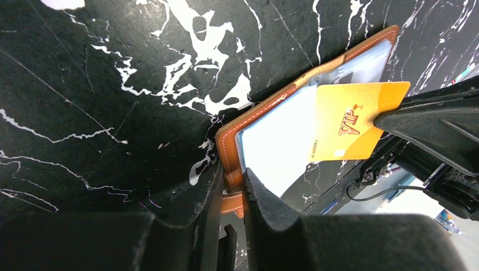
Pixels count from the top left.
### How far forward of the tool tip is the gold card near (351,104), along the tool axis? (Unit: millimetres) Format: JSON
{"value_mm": 38}

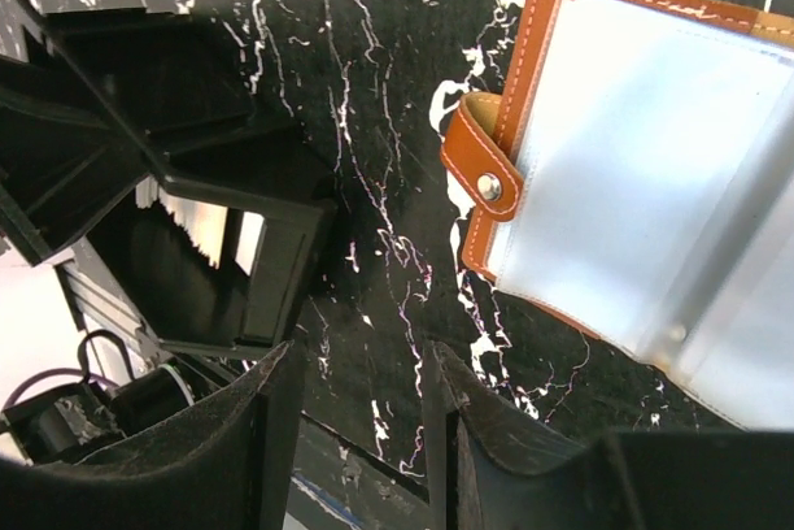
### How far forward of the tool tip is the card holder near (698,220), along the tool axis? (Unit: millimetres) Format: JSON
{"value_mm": 27}

